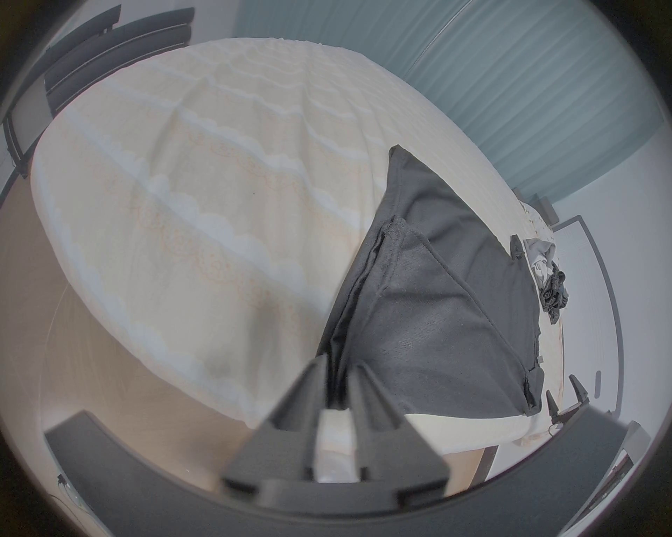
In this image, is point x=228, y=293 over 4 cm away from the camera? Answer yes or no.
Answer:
yes
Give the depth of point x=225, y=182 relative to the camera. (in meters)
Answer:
I'd say 0.108 m.
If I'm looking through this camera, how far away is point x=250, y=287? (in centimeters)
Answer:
Roughly 9.7 cm.
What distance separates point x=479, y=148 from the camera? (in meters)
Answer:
Approximately 1.058 m.
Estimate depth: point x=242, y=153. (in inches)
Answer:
I'd estimate 4.8 in.
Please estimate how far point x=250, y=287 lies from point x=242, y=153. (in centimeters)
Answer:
I'd say 11.0 cm.
